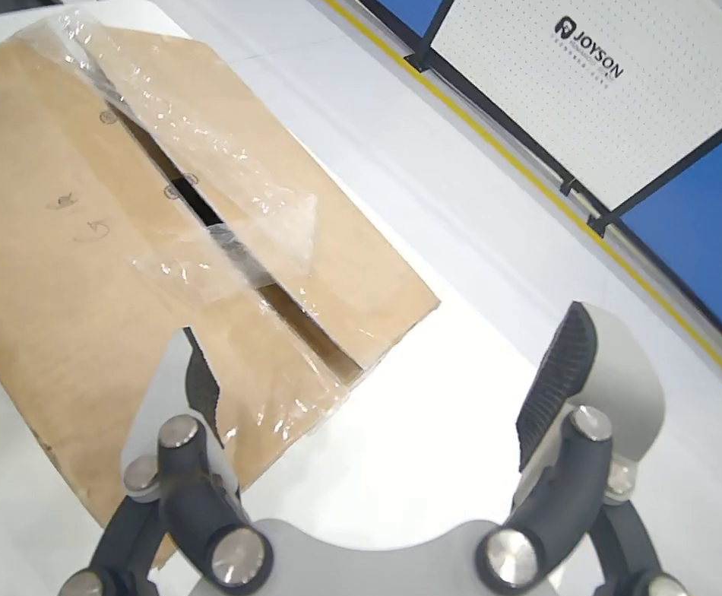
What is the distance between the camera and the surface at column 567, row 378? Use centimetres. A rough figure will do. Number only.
8
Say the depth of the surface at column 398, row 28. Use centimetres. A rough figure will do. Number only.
215
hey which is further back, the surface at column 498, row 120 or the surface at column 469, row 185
surface at column 498, row 120
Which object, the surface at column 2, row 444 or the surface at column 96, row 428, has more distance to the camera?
surface at column 2, row 444
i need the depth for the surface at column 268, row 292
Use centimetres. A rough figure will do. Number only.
24
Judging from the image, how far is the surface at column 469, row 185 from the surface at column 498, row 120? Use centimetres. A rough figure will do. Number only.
74
